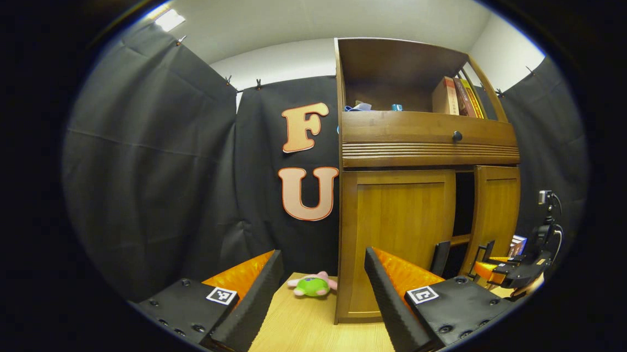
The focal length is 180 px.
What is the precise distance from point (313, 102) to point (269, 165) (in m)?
0.527

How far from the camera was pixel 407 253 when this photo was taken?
34.2 centimetres

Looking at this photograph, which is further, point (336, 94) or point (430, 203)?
point (336, 94)

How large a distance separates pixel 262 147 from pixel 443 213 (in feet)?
3.311

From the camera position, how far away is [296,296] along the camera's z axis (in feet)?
2.048

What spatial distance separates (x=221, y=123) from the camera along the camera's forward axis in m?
0.927

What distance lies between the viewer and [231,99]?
1049 mm

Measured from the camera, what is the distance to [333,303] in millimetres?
566

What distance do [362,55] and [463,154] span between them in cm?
64.6

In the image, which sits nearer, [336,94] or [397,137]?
[397,137]

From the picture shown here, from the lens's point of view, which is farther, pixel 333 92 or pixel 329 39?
pixel 329 39

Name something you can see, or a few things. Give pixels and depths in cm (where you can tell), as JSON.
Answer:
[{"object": "light wooden tabletop", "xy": [306, 328]}, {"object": "double-door shoe cabinet", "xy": [427, 146], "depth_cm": 34.2}]

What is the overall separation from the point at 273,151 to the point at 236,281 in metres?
1.001

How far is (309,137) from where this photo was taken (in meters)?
0.991

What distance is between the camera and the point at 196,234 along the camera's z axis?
0.647m

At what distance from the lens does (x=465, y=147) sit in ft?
1.032

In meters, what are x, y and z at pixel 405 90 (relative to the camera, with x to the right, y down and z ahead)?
(0.492, -0.520, 0.749)

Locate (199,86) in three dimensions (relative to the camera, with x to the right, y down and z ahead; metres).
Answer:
(-0.649, -0.560, 0.709)
